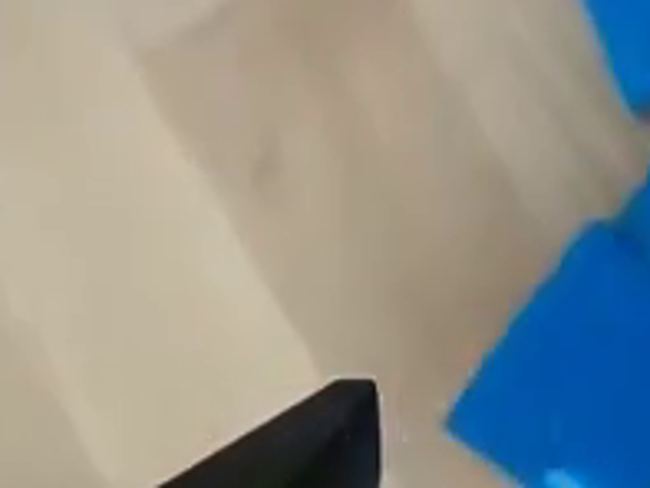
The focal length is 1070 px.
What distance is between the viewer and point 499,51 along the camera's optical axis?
0.617ft

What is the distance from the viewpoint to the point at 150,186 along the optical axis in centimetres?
21.0

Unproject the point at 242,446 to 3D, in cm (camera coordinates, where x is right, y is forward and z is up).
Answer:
(-0.6, 9.2, -1.7)

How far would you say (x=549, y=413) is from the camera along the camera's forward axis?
159 millimetres

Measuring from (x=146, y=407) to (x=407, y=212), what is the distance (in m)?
0.062

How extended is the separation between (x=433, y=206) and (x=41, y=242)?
0.075 meters

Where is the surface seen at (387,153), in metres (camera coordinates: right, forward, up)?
(0.012, 0.195, 0.016)

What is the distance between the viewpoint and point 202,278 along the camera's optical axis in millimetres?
207

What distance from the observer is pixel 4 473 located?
0.221 metres

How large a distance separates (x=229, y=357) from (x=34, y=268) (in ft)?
0.135

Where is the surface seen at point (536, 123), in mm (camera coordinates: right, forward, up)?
(37, 187, 21)

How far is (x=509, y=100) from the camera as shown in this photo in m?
0.188

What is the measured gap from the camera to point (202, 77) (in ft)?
0.674

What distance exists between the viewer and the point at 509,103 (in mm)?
188

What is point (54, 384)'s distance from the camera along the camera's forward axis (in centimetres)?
21.7

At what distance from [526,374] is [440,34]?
66 millimetres
